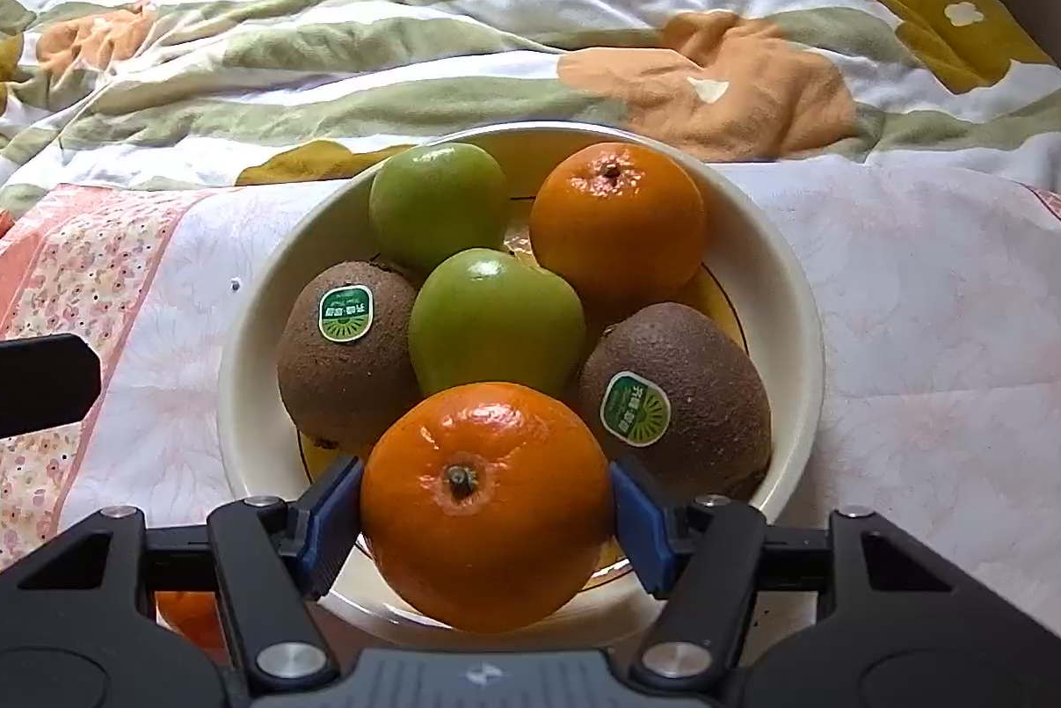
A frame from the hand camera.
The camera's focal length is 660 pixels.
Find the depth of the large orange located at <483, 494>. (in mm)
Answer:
114 millimeters from the camera.
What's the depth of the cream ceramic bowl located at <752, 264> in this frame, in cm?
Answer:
It's roughly 21.6 centimeters from the lens.
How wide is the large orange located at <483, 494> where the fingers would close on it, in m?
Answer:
0.049 meters
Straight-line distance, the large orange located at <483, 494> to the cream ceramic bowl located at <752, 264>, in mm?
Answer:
About 148 millimeters, straight-line.
